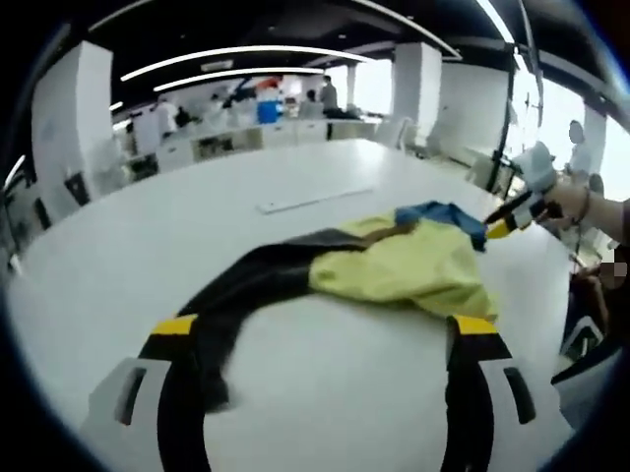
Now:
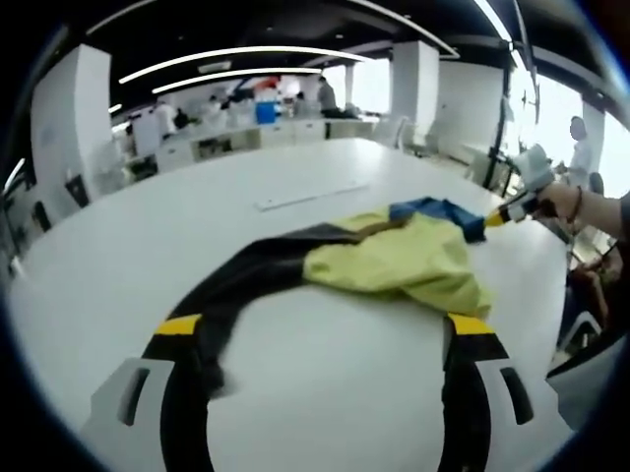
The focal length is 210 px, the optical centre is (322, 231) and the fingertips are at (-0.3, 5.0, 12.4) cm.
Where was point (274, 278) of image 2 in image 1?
[278, 287]
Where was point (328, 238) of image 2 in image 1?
[334, 244]
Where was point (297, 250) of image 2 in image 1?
[302, 257]
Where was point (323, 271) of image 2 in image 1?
[329, 280]
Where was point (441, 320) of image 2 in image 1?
[446, 325]
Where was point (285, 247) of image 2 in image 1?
[290, 254]
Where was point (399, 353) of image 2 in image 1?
[406, 364]
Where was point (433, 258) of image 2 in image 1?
[441, 266]
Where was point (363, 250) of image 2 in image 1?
[370, 257]
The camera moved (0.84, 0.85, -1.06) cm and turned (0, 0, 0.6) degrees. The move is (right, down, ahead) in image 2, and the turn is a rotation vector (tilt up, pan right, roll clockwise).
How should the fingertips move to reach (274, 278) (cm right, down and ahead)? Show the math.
In image 1: (278, 287)
Lens distortion: small
Corrected for the turn = (278, 287) rotated by (0, 0, -0.6) degrees = (279, 287)
Parallax in y = 287 - 278 = 9 px, too small to triangulate
Depth ~ 25.3 cm
Right of the camera ~ -6.1 cm
Down from the camera ~ 6.0 cm
Offset = (right, down, depth) - fingertips = (-6.1, 6.0, 25.3) - (-0.3, 5.0, 12.4) = (-5.8, 1.0, 12.9) cm
Is that point where the fingertips would close? no
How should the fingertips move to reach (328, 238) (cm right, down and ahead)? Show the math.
In image 1: (334, 244)
Lens distortion: small
Corrected for the turn = (334, 244) rotated by (0, 0, -0.6) degrees = (334, 244)
Parallax in x = 334 - 328 = 6 px, too small to triangulate
Depth ~ 31.5 cm
Right of the camera = (x - centre x) * depth / focal length = (328 - 322) * 31.5 / 210 = 0.9 cm
Down from the camera = (y - centre y) * depth / focal length = (238 - 231) * 31.5 / 210 = 1.1 cm
Offset = (right, down, depth) - fingertips = (0.9, 1.1, 31.5) - (-0.3, 5.0, 12.4) = (1.2, -3.9, 19.1) cm
Is that point where the fingertips would close? no
